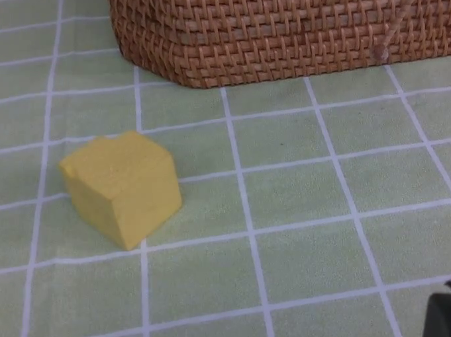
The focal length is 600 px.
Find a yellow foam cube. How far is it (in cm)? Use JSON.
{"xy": [119, 187], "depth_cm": 24.2}
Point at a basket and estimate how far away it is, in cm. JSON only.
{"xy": [324, 6], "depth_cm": 31.1}
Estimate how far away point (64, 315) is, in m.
0.242
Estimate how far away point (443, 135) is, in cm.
30.3
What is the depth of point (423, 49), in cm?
34.0
